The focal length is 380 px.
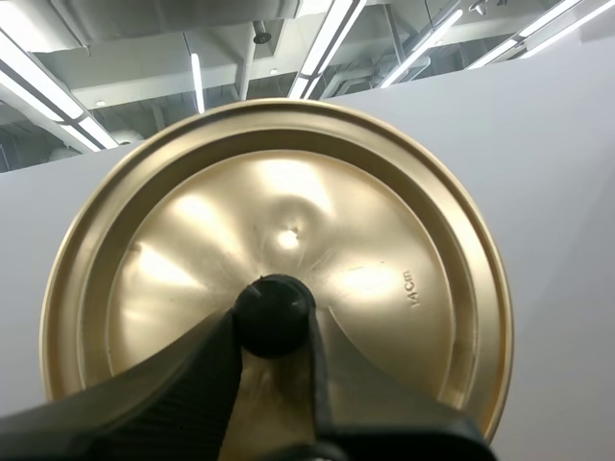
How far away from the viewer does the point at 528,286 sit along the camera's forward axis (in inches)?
20.26

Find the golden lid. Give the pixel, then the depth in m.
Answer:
(280, 260), 0.150 m

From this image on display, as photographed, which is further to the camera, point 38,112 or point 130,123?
point 130,123

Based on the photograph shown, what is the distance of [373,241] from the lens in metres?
0.154

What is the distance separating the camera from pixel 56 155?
2750mm

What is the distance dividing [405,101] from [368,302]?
0.454 meters

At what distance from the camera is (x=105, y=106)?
2.954m

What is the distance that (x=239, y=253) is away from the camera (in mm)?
150

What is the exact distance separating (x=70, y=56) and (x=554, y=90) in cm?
261.0

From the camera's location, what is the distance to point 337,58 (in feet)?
10.931

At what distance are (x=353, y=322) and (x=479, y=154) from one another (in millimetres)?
459

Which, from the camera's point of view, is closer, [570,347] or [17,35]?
[570,347]

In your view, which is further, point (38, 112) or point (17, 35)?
point (38, 112)

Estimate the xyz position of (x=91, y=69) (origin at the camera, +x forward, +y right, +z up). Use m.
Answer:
(2.416, -1.454, 1.047)

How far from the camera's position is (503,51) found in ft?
11.580

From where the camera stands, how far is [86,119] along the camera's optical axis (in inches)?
99.43

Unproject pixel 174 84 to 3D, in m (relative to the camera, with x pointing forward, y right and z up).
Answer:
(2.977, -1.122, 1.169)

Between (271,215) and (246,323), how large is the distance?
1.89 inches
